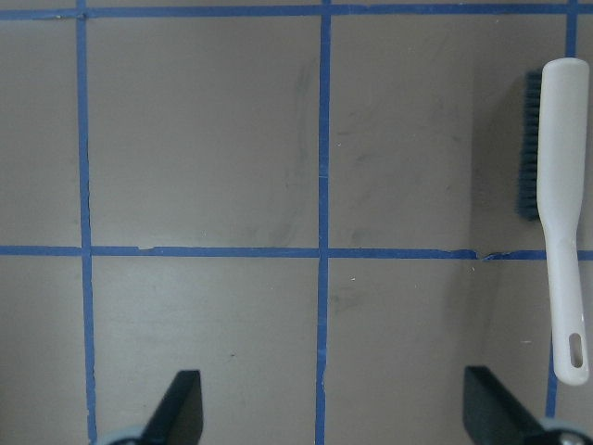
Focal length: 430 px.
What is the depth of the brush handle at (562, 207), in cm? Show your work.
Physical span ≈ 27.2 cm
Endpoints: (562, 58), (562, 381)
Apparent span = 381 - 58 = 323 px
Distance = focal length * physical span / apparent span = 430 * 27.2 / 323 = 36.2 cm
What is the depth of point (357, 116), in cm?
42.5
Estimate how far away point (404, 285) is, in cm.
43.9
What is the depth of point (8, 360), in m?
0.460
